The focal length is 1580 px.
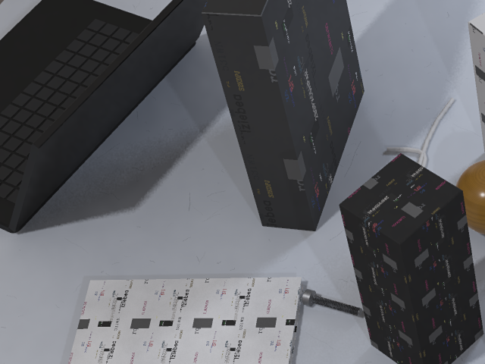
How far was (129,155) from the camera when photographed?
1.659 m

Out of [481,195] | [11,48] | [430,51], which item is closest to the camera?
[481,195]

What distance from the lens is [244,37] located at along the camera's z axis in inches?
53.56

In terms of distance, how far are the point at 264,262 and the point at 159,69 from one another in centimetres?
27.7

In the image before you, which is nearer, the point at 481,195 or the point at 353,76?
the point at 481,195

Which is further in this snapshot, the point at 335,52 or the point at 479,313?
the point at 335,52

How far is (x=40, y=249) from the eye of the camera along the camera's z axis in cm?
159.1

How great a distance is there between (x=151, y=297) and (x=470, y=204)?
315 mm

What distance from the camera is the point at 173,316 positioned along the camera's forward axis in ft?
4.858

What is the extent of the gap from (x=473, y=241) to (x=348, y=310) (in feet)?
0.461

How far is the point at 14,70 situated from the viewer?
177.4 cm

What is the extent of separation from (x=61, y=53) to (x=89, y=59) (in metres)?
0.037

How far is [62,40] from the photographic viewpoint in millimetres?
1793

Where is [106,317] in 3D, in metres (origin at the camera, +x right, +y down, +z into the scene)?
(-0.129, 0.129, 1.497)

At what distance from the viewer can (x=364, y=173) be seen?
1573 mm

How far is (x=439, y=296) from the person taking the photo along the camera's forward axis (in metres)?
1.326

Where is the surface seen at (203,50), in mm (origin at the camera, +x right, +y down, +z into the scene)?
(-43, -146, 1751)

